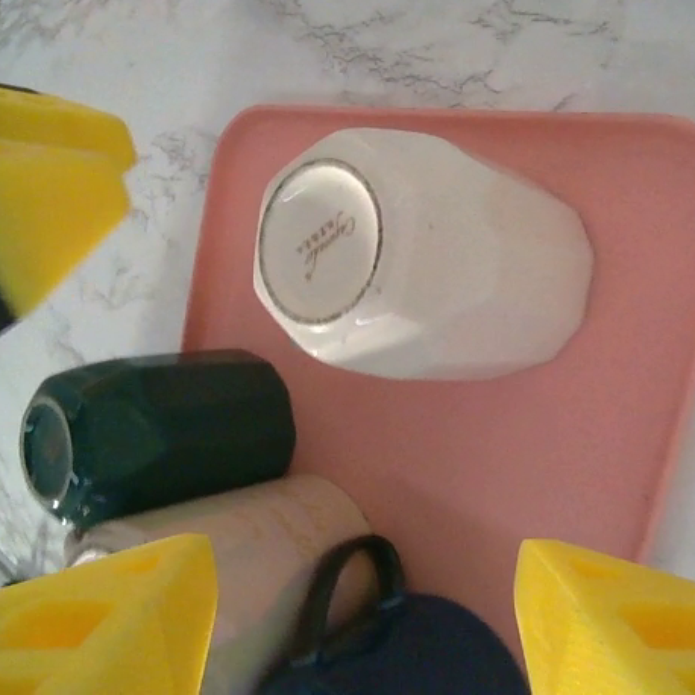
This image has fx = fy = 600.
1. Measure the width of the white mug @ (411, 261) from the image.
0.07 metres.
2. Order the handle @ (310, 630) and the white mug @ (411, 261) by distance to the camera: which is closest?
The white mug.
